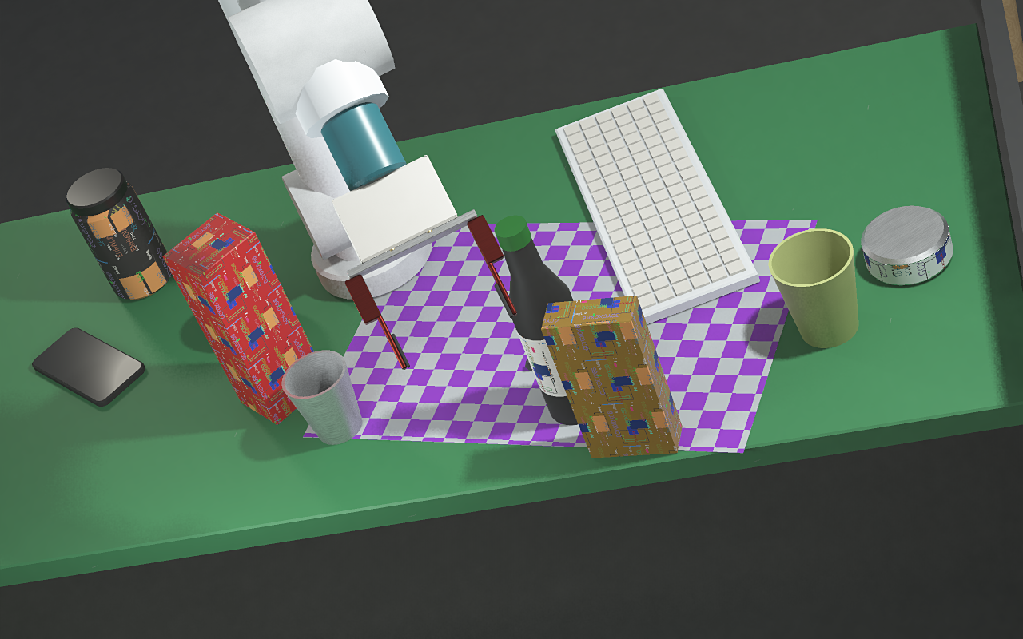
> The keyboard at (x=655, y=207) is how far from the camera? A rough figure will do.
220 centimeters
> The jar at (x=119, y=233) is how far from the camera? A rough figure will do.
231 centimeters
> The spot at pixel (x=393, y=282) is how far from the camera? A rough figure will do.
224 centimeters
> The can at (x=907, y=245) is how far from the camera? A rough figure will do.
201 centimeters
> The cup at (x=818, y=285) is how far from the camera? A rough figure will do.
192 centimeters
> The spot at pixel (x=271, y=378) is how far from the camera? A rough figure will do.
212 centimeters
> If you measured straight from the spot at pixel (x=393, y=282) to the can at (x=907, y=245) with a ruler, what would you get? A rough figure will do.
56 centimeters
